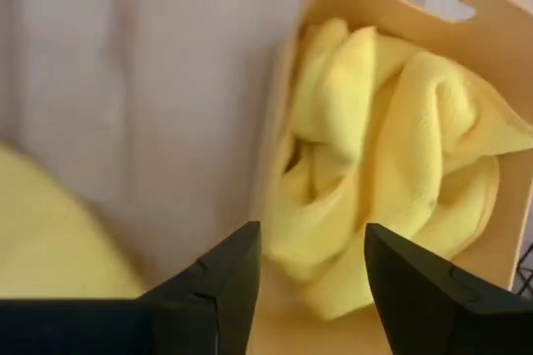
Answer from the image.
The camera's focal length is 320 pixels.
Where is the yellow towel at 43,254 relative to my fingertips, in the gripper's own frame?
12.0 cm left, then 2.7 cm down, then 2.5 cm forward
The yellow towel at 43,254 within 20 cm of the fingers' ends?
Yes
